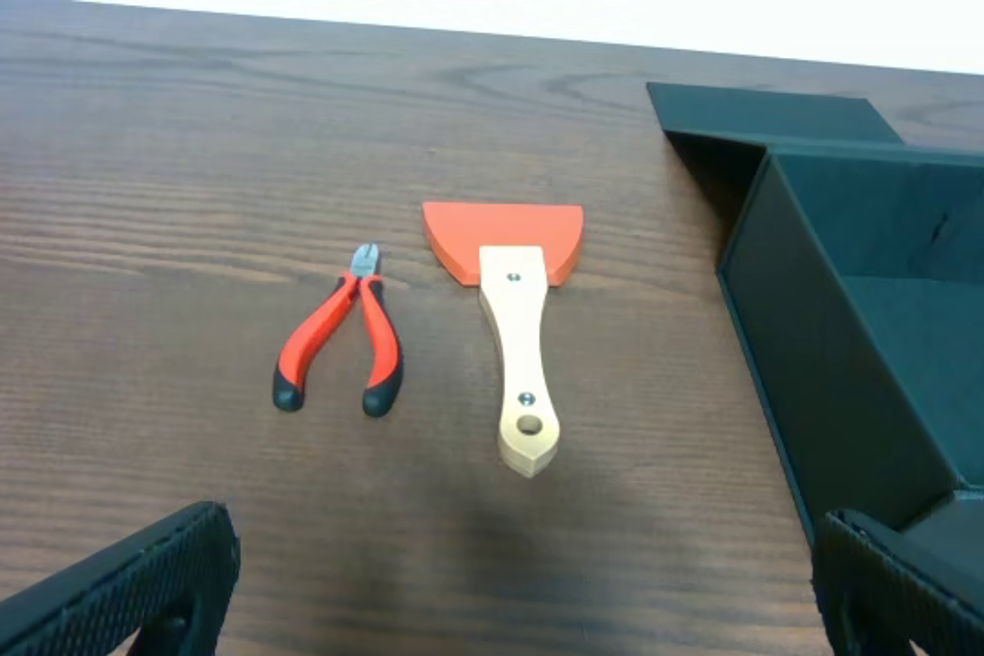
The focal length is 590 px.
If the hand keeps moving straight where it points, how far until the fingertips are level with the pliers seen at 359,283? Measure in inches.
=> Looks like 8.2 in.
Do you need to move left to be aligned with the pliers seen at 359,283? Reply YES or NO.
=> YES
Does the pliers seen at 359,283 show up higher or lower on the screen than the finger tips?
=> In the picture, the pliers seen at 359,283 appears higher than the finger tips.
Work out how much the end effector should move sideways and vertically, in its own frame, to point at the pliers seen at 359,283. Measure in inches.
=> The gripper should go 3.4 in to the left and 1.5 in down.
